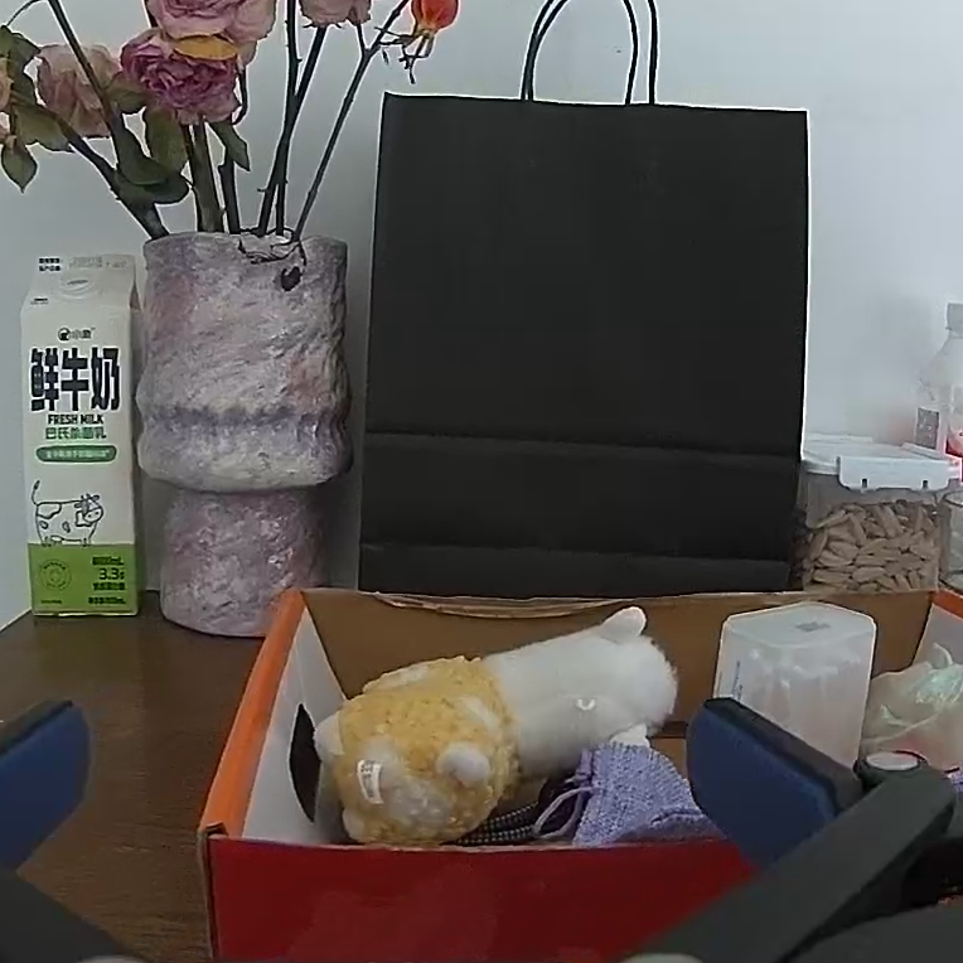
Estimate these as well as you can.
Q: What's the z-distance of the box at (288, 896) from the camera?
A) 376 millimetres
B) 202 millimetres
A: B) 202 millimetres
Q: From where this photo was taken, how far away is the milk carton at (78, 373)?
A) 566 millimetres
B) 71 millimetres
C) 142 millimetres
D) 283 millimetres
A: A) 566 millimetres
Q: From where this photo was taken, how far away is the black paper bag at (589, 281)?
A) 518 millimetres
B) 910 millimetres
A: A) 518 millimetres
